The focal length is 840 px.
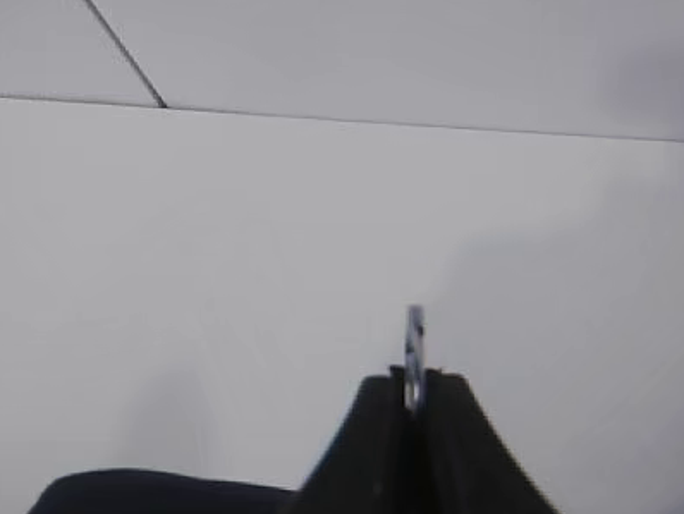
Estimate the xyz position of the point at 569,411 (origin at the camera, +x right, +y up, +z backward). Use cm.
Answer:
(9.6, -6.5, -34.9)

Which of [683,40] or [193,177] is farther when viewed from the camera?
[193,177]

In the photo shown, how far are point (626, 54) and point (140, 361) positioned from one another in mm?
293

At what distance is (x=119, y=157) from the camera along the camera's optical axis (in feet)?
1.905

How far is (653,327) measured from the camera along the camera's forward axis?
0.360m

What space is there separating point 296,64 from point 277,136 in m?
0.054

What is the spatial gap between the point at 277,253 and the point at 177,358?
0.077 meters

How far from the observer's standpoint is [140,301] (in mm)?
487

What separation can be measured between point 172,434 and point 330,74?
0.220 m

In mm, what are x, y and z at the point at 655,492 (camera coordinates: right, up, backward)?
(119, -90, -314)

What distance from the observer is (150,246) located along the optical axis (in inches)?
20.28

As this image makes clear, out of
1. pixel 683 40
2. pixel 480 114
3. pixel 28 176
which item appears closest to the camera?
pixel 683 40

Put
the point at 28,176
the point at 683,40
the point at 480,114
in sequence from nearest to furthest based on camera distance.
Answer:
the point at 683,40 → the point at 480,114 → the point at 28,176

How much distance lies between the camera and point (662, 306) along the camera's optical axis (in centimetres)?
36.6

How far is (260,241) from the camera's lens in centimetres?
48.4

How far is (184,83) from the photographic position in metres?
0.564

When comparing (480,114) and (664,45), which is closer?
(664,45)

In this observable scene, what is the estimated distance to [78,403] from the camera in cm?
45.6

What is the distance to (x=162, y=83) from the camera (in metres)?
0.575

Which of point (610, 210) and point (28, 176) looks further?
point (28, 176)

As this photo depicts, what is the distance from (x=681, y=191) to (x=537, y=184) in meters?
0.073

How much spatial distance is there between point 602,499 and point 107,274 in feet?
1.040

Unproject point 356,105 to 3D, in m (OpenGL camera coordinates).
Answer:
(0.009, 0.091, -0.509)
